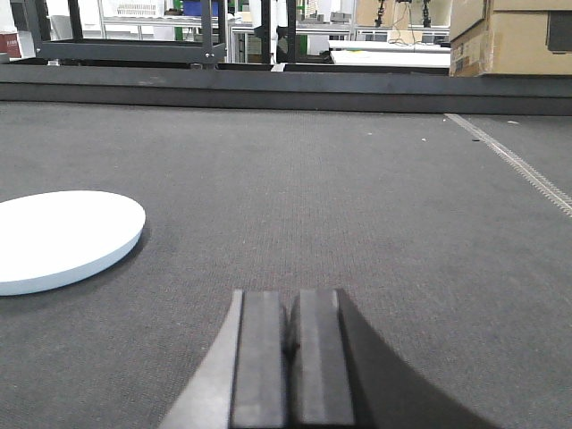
distance from the plate near [63, 236] to the spot at pixel [508, 335]? [centimetres] Roughly is fine. Just the number.
=> 40
distance from the spot at pixel [352, 111] to the spot at pixel [114, 300]? [centimetres] Roughly is fine. Just the number.
=> 72
distance from the spot at pixel [445, 171] to the spot at pixel [103, 341]? [centimetres] Roughly is fine. Just the number.
=> 50
